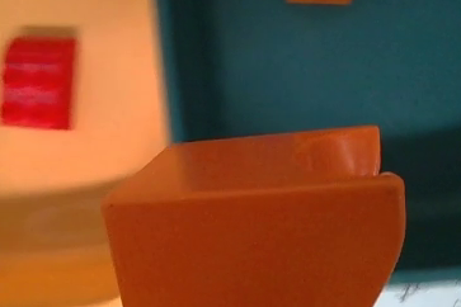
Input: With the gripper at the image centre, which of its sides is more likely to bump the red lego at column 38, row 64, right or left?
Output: left
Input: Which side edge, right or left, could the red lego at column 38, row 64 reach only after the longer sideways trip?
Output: right
